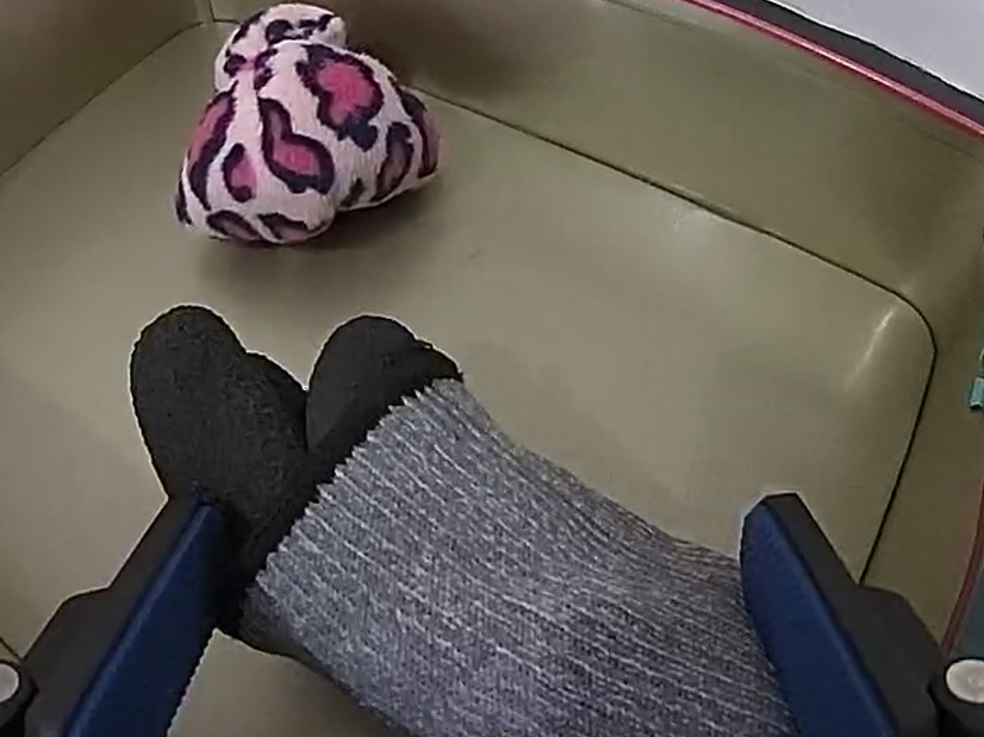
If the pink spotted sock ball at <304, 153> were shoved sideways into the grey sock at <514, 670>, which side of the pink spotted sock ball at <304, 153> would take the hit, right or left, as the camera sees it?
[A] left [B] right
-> B
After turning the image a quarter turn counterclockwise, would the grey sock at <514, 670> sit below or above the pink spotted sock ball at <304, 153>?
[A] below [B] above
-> B
